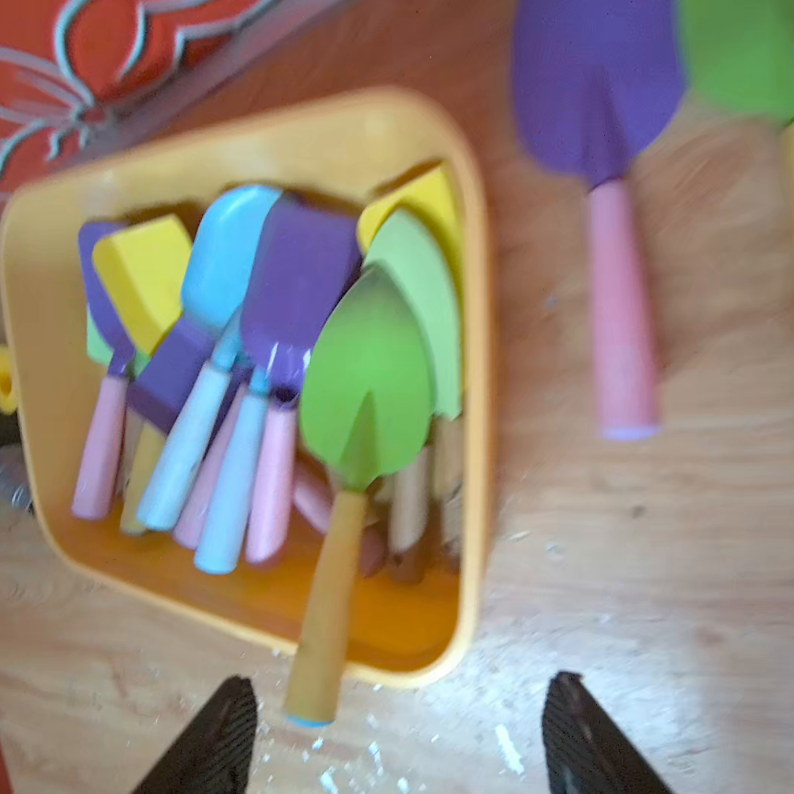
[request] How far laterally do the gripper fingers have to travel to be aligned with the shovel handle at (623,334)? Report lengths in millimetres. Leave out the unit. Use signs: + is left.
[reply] -90
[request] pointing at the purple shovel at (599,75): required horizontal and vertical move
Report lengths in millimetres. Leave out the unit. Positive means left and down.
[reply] (-84, -119)
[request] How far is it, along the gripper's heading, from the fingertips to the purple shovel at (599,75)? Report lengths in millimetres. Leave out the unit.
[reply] 192
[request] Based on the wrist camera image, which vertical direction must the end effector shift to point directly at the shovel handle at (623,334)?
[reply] up
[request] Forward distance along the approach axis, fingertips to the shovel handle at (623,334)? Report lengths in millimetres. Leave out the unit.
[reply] 134
